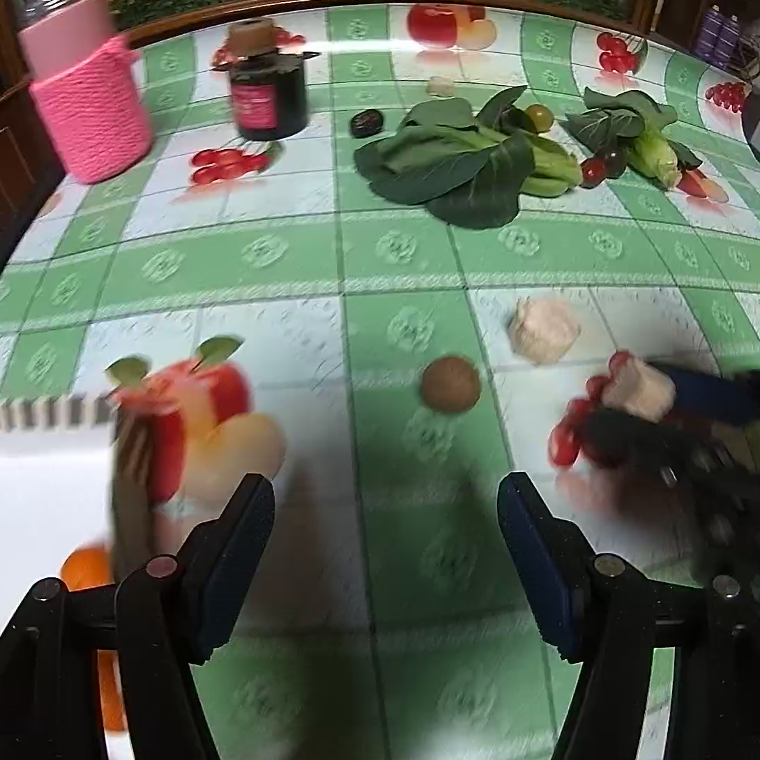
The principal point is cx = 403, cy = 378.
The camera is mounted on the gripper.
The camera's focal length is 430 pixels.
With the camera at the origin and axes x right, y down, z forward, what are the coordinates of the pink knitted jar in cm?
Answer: (-20.1, -17.1, 21.4)
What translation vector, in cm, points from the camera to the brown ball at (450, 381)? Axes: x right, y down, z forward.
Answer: (2.3, 0.5, 15.3)
